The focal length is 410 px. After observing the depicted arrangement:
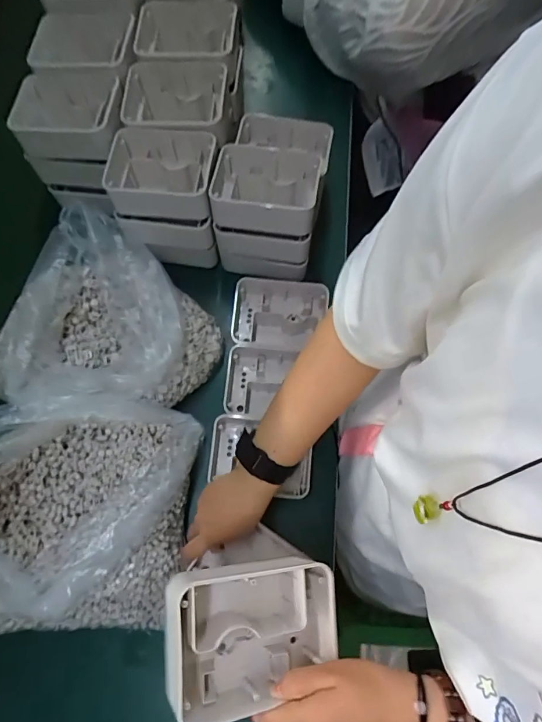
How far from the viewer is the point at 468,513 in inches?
8.46

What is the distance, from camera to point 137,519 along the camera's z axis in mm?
422

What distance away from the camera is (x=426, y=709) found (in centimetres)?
24.2

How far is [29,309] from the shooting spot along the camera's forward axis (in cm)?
50.1

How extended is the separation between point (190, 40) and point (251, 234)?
0.26 meters

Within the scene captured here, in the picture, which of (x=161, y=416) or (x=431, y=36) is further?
(x=431, y=36)

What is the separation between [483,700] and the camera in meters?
0.21

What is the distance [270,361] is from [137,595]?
0.34m

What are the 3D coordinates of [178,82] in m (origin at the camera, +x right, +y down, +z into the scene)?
(-0.126, -0.356, 0.631)

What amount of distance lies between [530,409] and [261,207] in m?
0.42

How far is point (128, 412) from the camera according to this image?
48.3cm

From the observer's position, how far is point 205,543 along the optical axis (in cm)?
40.1

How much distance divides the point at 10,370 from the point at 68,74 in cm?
38.6

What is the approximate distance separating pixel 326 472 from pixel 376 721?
38.0 centimetres

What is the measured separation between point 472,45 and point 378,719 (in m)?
0.83

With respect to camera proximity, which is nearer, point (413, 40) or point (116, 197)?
point (116, 197)

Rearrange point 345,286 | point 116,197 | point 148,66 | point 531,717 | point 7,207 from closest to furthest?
point 531,717
point 345,286
point 116,197
point 148,66
point 7,207

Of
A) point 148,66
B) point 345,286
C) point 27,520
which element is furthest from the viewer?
point 148,66

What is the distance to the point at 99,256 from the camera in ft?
1.87

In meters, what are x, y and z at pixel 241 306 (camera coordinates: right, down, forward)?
(-0.044, -0.068, 0.621)

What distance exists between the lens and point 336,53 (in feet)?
2.49

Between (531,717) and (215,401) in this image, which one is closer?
(531,717)

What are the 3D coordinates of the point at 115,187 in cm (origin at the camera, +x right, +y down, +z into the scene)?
(-18.7, -19.6, 53.9)
